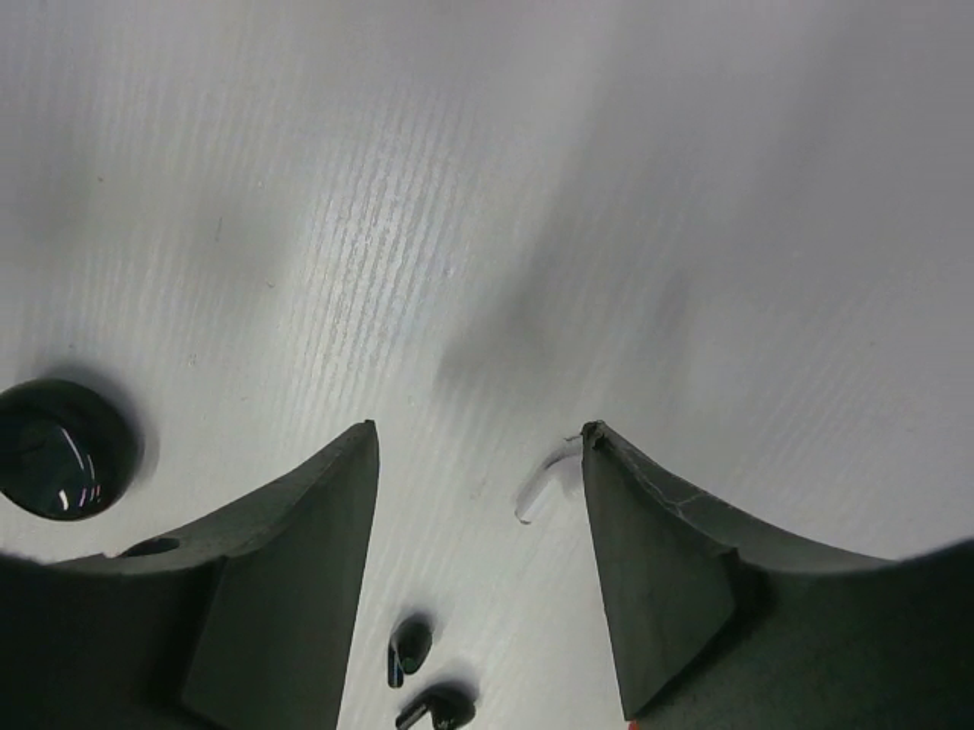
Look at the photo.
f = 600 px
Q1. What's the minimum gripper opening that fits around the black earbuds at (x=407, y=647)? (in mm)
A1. I'd put it at 14 millimeters.

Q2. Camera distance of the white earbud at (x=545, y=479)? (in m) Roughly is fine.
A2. 0.18 meters from the camera.

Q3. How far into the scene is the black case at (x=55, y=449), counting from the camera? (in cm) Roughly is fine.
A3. Approximately 19 centimeters.

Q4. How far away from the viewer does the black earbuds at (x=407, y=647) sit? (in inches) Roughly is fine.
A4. I'd say 8 inches.

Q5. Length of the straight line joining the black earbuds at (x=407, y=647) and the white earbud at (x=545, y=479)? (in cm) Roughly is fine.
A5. About 8 centimeters apart.

